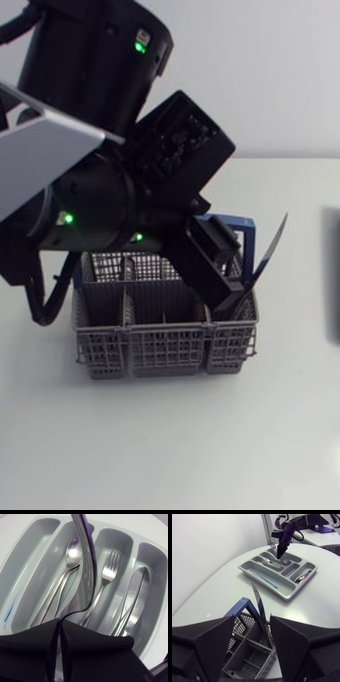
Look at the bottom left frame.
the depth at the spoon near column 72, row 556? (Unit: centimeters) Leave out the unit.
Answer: 17.9
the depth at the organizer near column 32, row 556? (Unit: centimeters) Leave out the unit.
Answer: 21.0
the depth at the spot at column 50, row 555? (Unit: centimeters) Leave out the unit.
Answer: 16.1
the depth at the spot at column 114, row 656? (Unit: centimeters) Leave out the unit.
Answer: 4.5
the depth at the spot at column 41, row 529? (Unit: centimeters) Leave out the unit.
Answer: 19.2
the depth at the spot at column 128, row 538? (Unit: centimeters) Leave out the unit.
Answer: 13.9
